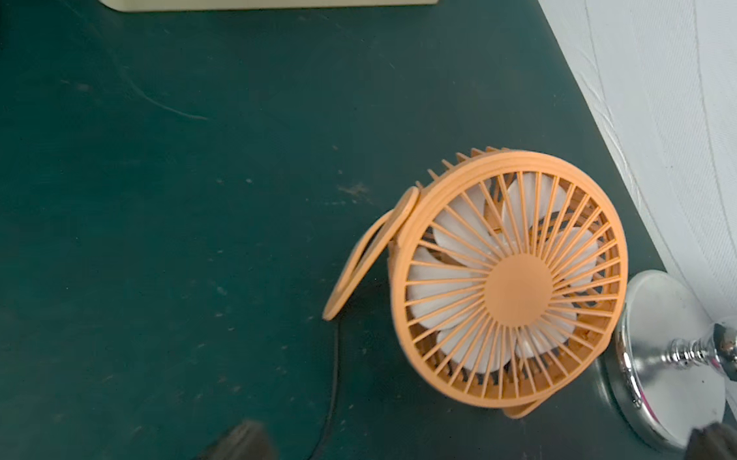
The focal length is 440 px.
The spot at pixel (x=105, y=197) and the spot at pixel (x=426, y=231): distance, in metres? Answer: Around 0.163 m.
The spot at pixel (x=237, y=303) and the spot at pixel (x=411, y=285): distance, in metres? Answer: Around 0.103 m.
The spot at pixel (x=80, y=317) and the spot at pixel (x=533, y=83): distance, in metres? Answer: Around 0.413 m.
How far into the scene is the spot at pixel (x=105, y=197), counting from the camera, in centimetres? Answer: Its depth is about 25.7 cm.
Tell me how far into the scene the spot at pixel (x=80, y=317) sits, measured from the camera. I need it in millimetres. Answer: I'd say 238 mm.
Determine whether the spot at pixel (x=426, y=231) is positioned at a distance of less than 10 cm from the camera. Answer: no
